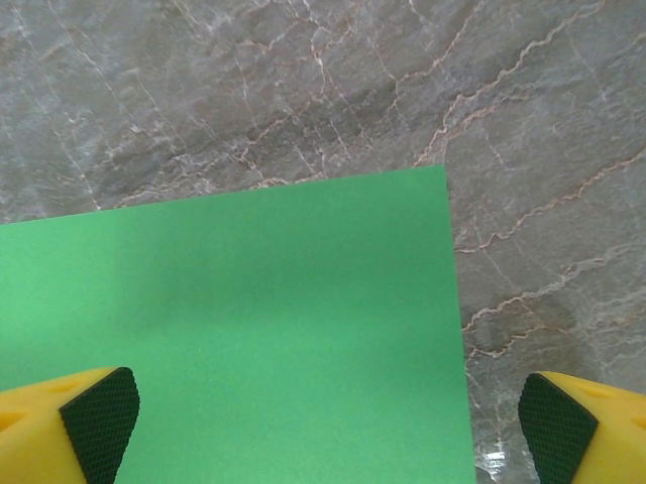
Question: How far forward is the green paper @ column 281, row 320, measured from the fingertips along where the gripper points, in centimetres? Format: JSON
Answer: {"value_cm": 2.2}

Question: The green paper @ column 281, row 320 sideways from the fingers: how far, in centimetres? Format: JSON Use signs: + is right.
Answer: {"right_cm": -1.3}

